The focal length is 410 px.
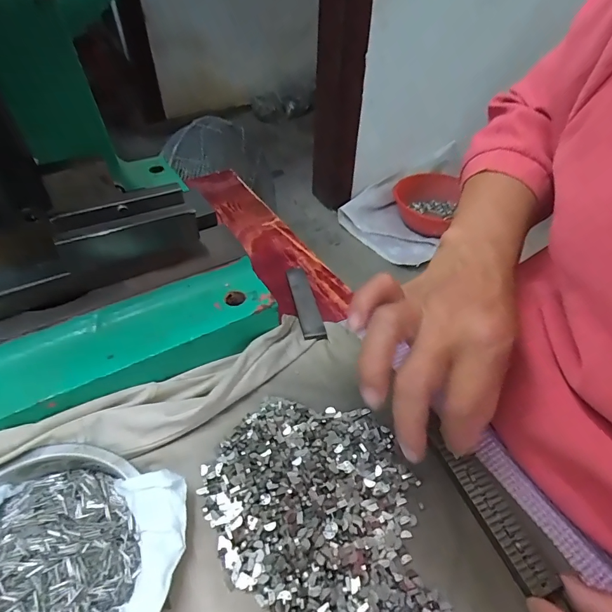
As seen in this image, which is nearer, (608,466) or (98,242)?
(608,466)

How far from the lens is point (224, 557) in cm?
21.7

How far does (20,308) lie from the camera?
25.7 cm

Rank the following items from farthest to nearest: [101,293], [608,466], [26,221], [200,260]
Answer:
1. [200,260]
2. [101,293]
3. [26,221]
4. [608,466]

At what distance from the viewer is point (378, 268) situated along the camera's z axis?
160.6 centimetres

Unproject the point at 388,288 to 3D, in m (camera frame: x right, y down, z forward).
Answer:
(0.046, -0.010, 0.227)

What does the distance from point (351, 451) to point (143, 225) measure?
194 millimetres

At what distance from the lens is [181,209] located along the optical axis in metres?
0.271

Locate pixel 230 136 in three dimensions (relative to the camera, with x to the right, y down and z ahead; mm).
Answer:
(-207, -468, 1124)

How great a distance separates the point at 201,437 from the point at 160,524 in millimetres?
60

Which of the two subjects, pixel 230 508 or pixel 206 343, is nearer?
pixel 230 508

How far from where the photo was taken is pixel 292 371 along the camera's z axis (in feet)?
0.990

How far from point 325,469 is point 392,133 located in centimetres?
163.2

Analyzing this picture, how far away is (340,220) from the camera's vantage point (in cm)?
171.9

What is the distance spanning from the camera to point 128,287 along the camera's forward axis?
10.90 inches

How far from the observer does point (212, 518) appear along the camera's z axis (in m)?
0.229

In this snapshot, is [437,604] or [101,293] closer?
[437,604]

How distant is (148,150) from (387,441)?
8.245 ft

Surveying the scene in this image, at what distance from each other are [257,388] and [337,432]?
6.3cm

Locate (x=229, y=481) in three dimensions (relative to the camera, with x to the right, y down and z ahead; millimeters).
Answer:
(-45, 103, 240)

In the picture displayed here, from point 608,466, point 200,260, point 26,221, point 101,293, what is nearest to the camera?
point 608,466

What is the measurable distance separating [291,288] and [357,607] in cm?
23.6

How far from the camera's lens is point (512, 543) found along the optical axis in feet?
0.720
